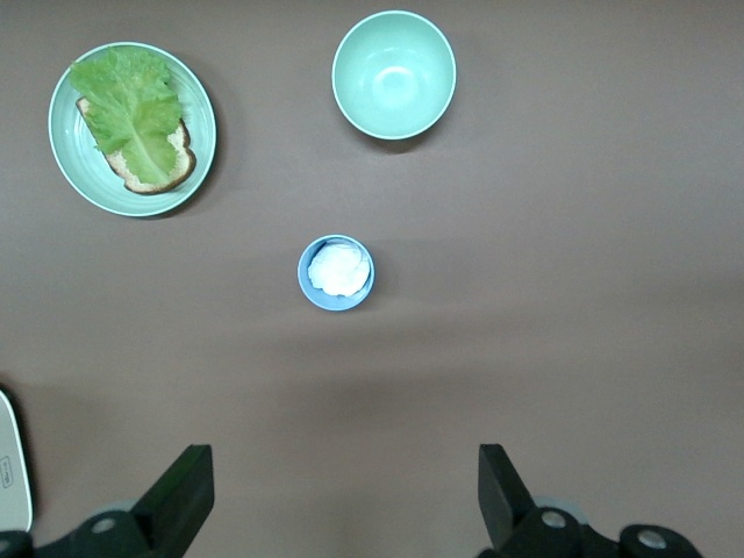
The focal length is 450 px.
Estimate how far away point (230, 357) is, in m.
0.585
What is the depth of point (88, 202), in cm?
56.4
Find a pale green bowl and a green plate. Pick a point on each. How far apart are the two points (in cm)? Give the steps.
Pale green bowl: pixel (393, 72), depth ≈ 52.4 cm
Green plate: pixel (84, 165), depth ≈ 54.7 cm
Difference in the image plane ≈ 39.1 cm
Depth difference = 54.7 − 52.4 = 2.3 cm
Straight-line distance = √(difference in the image plane² + depth difference²) = √(39.1² + 2.3²) = 39.2 cm
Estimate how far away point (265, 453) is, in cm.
60.1
